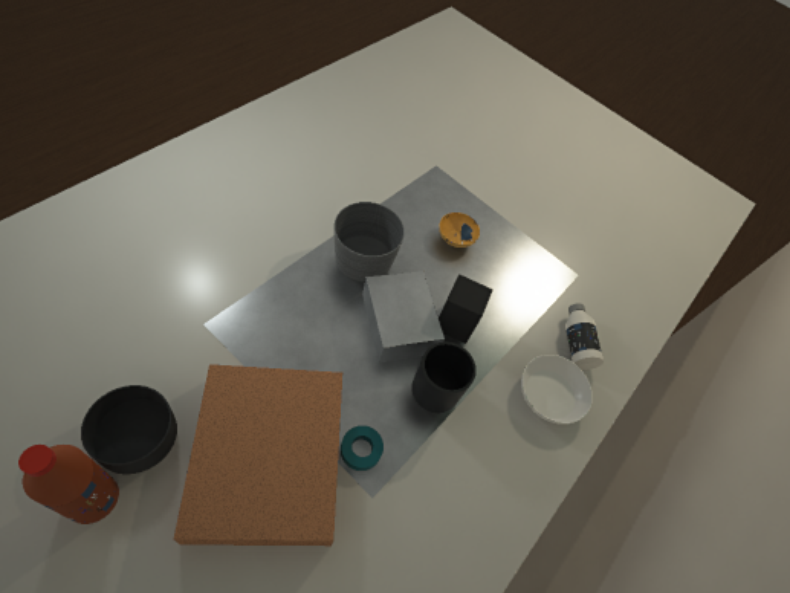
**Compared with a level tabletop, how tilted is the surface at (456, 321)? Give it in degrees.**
90

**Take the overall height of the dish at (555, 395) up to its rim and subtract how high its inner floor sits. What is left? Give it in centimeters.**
2.8

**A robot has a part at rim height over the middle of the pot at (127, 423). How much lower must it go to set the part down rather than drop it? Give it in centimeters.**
4.5

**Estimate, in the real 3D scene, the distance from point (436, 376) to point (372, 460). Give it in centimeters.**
18.1

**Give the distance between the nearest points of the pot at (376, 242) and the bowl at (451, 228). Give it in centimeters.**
9.9

